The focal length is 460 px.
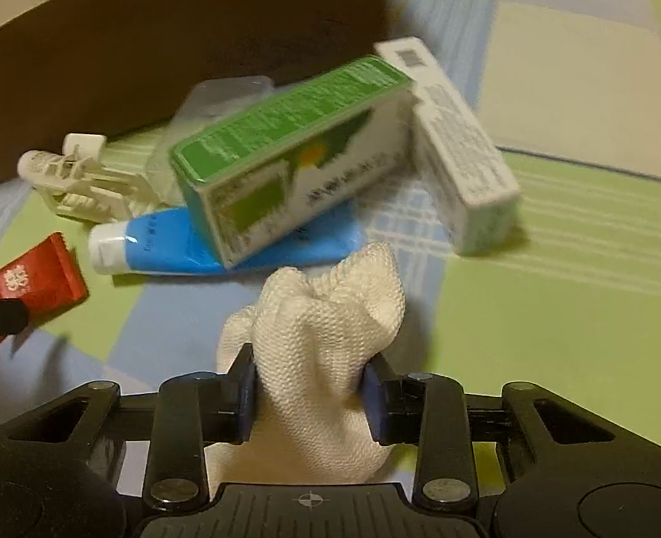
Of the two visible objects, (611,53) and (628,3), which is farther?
(628,3)

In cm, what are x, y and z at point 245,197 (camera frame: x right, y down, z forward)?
(-3.5, -2.9, 18.6)

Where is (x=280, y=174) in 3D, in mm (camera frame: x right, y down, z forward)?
(-21, -39, 189)

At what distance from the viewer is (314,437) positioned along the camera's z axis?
0.124 metres

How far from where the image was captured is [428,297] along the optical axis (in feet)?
0.679

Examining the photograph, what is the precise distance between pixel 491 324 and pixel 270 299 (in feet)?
0.359

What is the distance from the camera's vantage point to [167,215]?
0.748ft

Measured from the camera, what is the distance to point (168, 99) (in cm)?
28.6

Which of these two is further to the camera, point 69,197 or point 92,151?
point 69,197

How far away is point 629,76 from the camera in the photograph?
0.845ft

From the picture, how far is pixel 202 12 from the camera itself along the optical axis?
0.237 m

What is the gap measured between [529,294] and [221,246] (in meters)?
0.140

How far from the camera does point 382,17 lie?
0.264 meters

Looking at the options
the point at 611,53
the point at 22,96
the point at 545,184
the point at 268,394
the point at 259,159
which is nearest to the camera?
the point at 268,394

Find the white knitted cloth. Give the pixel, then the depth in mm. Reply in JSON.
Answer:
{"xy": [318, 344], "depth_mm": 123}

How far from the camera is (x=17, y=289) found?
0.216m

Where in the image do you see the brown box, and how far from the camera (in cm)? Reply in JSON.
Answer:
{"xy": [162, 2], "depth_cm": 22.5}

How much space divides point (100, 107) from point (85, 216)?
0.265 ft

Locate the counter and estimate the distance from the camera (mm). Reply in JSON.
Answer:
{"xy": [591, 313], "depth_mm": 188}

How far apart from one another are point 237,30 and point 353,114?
0.119 meters
